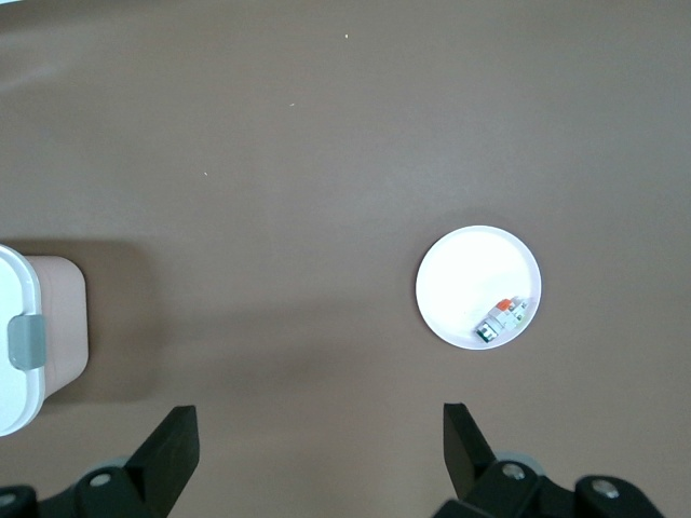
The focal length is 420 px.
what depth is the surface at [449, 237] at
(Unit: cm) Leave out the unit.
62

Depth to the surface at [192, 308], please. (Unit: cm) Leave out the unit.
65

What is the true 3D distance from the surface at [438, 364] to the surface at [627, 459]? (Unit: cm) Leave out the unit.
33

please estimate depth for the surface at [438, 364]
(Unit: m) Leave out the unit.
0.64

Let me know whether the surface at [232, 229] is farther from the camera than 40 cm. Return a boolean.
True

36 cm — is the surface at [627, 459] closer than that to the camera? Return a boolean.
False

